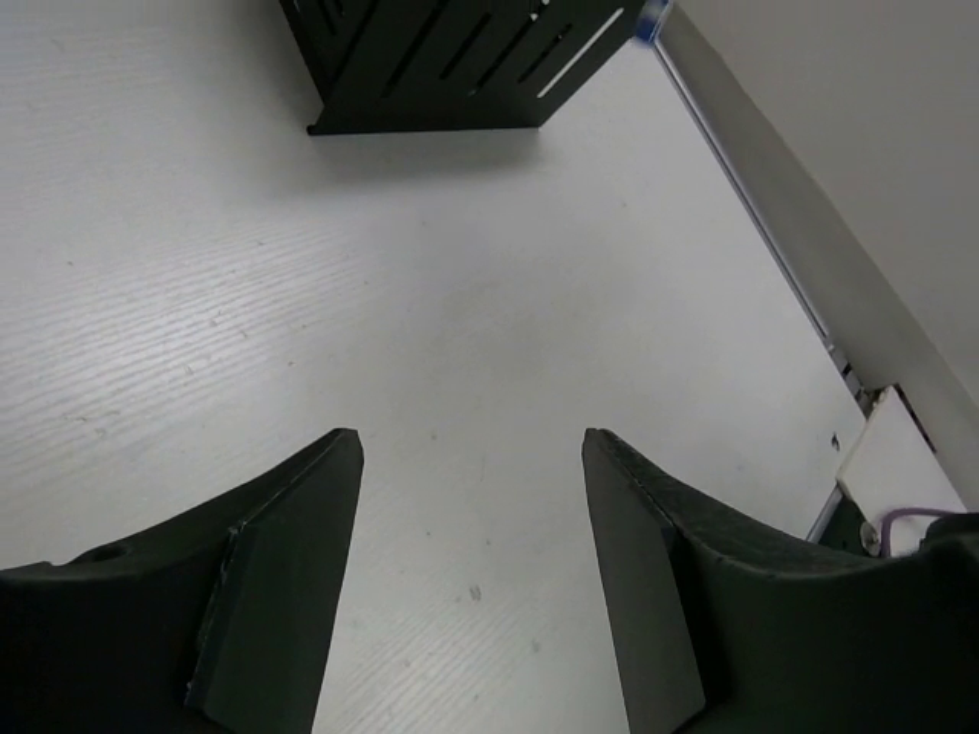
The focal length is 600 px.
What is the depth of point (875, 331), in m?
0.637
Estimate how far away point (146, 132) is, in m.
0.282
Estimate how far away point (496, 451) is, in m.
0.339
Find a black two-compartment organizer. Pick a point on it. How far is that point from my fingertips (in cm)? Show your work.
Where the fingertips would meet: at (470, 440), depth ~ 14.9 cm
Black two-compartment organizer: at (395, 64), depth ~ 30.4 cm
Forward = object depth - fingertip depth = 30.4 - 14.9 = 15.5 cm
Right of the fingertips ~ -4.5 cm
Down from the fingertips ~ -17.5 cm
Straight-line distance = sqrt(forward**2 + right**2 + down**2) = sqrt(15.5**2 + (-4.5)**2 + (-17.5)**2) = 23.8 cm
